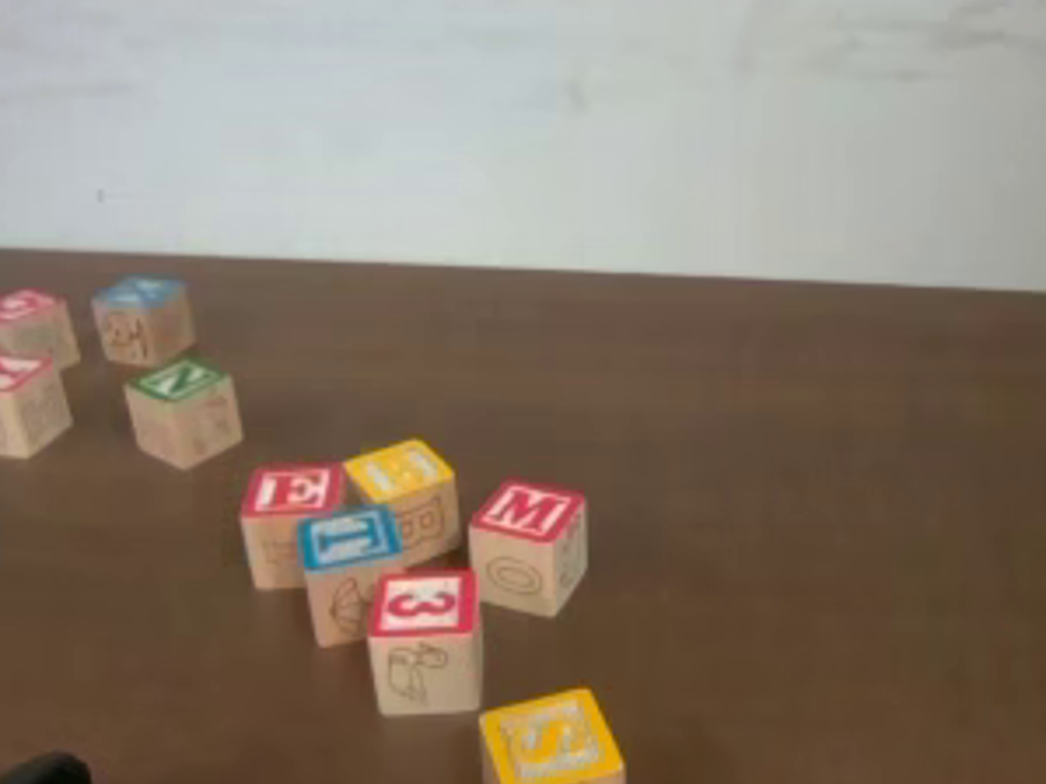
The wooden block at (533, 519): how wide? Just about 4.0 centimetres.
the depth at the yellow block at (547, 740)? Roughly 28.9 centimetres.
